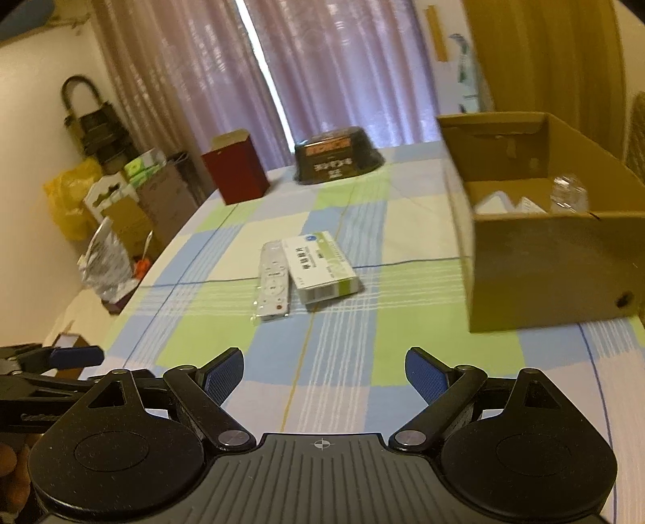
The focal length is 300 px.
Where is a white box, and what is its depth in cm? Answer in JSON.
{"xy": [321, 271], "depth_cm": 35.7}
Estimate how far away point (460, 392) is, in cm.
7.3
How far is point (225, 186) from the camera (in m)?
0.66
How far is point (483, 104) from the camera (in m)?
0.42
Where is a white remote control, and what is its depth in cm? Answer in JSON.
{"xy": [274, 273], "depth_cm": 40.9}
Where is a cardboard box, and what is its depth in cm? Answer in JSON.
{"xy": [531, 270], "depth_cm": 19.9}
